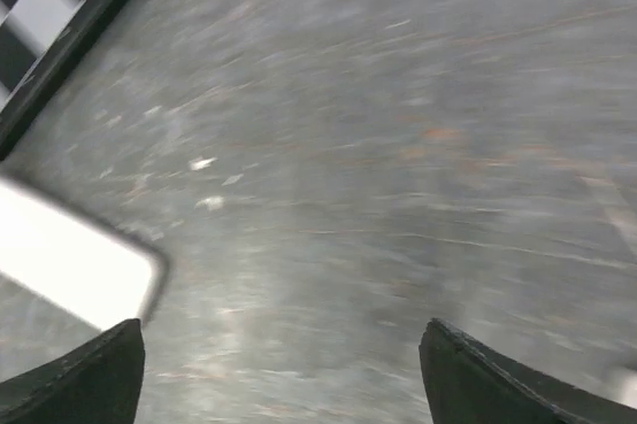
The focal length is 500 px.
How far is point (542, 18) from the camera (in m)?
0.249
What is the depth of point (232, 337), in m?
0.295
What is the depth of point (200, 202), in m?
0.296
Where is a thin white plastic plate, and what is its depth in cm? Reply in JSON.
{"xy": [81, 266], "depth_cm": 29.9}
